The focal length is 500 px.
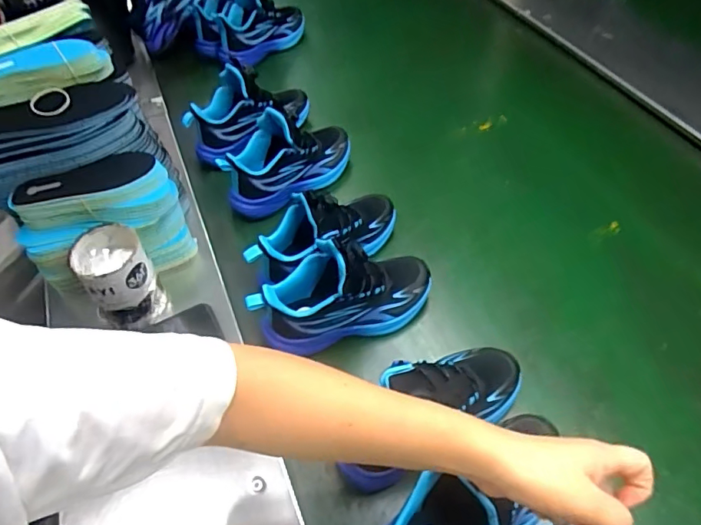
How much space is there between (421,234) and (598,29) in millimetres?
694

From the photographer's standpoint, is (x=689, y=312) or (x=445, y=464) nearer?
(x=445, y=464)

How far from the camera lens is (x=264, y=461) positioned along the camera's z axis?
1.767 feet

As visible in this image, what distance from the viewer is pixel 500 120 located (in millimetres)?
926

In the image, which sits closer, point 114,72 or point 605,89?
point 114,72

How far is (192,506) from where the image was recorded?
0.523 m

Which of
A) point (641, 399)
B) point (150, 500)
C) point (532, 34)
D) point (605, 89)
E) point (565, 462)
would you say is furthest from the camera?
point (532, 34)

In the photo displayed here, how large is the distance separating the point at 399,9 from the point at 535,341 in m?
1.011

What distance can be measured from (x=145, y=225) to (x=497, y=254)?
1.594 feet

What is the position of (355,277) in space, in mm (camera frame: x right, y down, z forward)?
(4, 17, 567)

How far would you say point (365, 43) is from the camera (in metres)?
1.251

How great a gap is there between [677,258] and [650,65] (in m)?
0.492

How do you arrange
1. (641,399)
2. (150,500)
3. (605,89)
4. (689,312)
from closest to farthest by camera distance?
1. (150,500)
2. (641,399)
3. (689,312)
4. (605,89)

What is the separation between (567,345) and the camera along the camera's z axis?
636mm

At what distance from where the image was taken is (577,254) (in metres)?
0.718

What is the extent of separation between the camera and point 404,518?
441mm

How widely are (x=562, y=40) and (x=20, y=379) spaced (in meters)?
1.185

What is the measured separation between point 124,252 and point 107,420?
1.374 ft

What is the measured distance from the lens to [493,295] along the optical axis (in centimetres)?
69.2

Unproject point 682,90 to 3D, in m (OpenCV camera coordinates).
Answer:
(0.610, -0.318, 0.953)

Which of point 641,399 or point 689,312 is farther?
point 689,312

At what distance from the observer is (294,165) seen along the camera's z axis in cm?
76.7

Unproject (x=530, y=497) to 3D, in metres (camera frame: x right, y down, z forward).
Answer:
(0.112, 0.147, 0.319)
